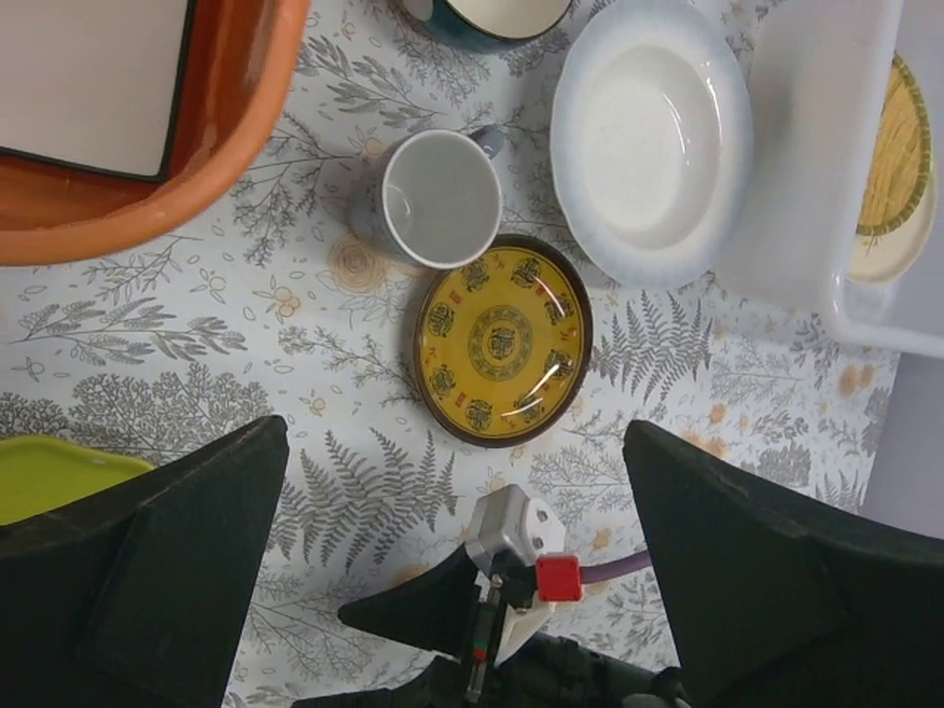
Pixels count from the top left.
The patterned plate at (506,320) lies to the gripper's right.
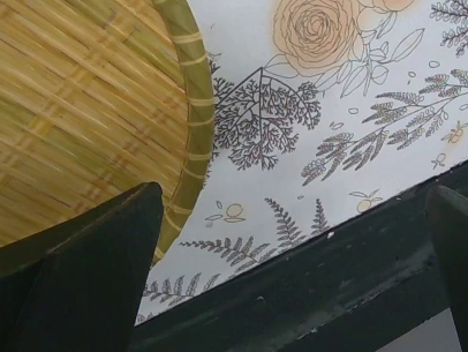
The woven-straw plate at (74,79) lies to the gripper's left.
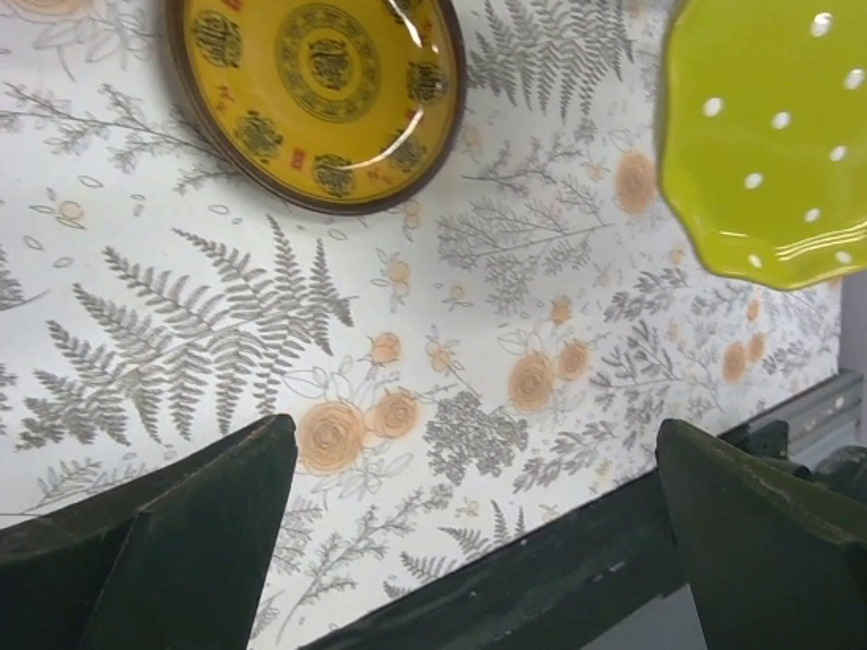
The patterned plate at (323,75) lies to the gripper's left.
